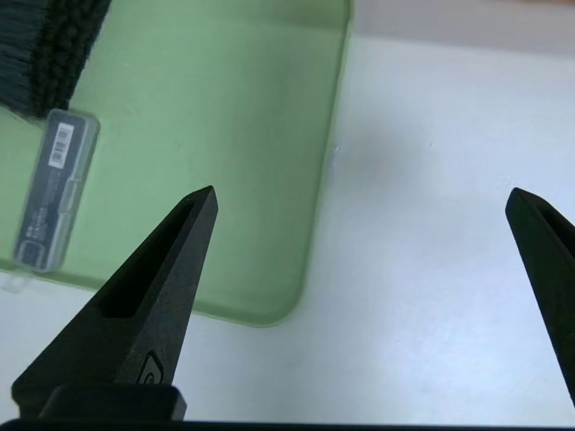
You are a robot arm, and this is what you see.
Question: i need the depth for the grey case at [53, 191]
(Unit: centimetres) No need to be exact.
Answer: 30 cm

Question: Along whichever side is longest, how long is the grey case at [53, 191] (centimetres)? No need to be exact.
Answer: 13 cm

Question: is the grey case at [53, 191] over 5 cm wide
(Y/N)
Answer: N

